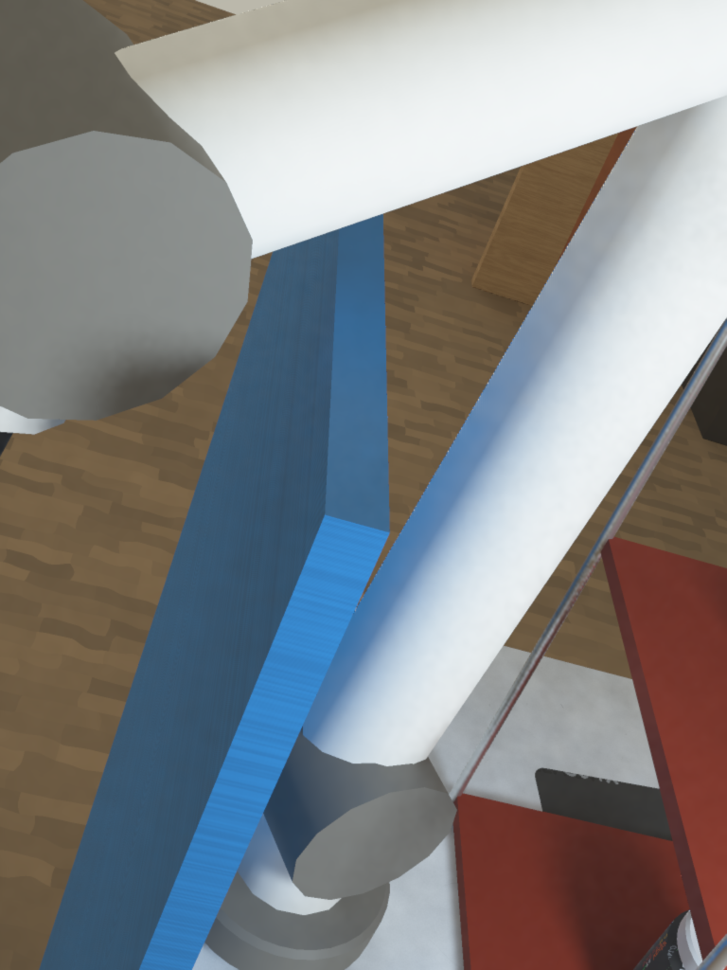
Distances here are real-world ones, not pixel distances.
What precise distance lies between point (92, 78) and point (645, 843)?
2.457 feet

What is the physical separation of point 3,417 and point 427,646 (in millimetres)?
288

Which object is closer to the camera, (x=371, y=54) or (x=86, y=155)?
(x=86, y=155)

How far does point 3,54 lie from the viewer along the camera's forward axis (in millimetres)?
375

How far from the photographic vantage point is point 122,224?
36.3cm

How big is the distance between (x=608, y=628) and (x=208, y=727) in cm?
205.1

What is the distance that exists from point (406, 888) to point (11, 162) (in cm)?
63.6

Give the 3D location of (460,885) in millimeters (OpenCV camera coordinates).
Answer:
(67, 278, 851)

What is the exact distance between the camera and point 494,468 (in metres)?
0.58

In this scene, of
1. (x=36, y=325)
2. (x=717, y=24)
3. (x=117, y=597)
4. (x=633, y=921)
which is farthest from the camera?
(x=117, y=597)

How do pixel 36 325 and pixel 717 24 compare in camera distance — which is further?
pixel 717 24

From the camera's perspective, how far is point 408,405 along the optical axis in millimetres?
2878

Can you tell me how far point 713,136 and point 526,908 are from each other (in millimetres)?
558

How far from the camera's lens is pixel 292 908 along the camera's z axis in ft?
2.47

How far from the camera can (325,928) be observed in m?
0.75

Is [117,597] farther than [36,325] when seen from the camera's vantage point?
Yes

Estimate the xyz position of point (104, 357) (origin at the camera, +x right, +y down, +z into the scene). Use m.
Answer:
(-0.083, -0.041, 0.392)

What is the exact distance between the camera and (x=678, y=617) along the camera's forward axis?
0.72 meters

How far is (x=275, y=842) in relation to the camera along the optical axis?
0.70 metres

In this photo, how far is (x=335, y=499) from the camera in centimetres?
36.3

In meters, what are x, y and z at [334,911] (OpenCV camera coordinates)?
(-0.018, 0.266, 0.765)

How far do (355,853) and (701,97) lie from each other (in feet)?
1.46

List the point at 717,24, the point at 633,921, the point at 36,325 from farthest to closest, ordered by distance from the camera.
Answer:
the point at 633,921 > the point at 717,24 > the point at 36,325
